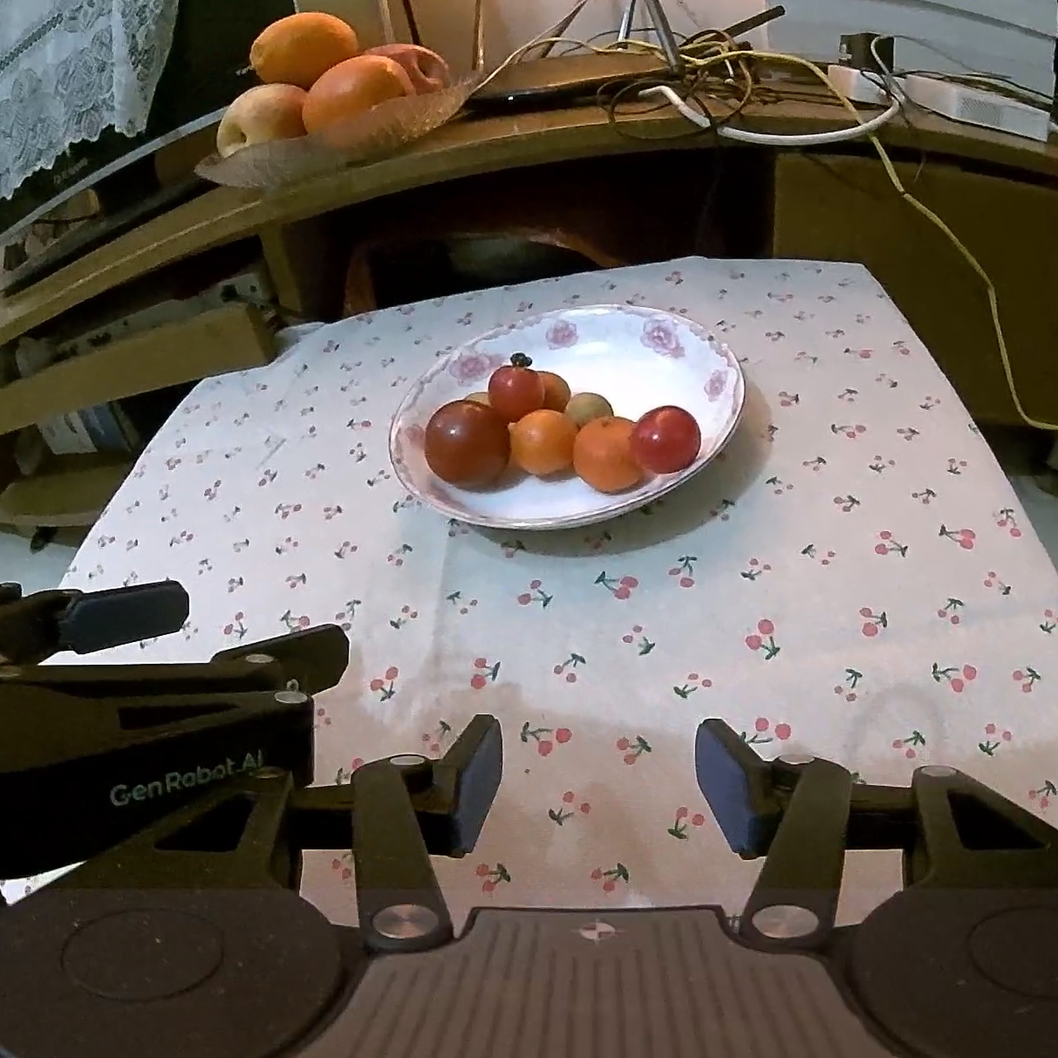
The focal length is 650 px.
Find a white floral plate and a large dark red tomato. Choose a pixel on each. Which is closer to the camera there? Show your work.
White floral plate: pixel (666, 372), depth ≈ 34.6 cm
Large dark red tomato: pixel (467, 443), depth ≈ 29.3 cm
Depths: 29.3 < 34.6
Closer to the camera: large dark red tomato
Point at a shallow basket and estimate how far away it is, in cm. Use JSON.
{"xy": [317, 149], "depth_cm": 35.3}
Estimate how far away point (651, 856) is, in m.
0.200
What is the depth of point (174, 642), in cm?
28.6
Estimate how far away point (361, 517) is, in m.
0.327
